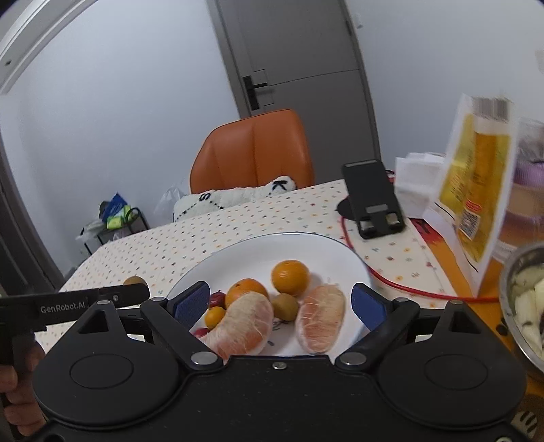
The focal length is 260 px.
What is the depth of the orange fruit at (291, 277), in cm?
25.3
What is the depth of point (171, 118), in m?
1.551
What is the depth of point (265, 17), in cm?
123.6
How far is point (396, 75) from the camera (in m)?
1.042
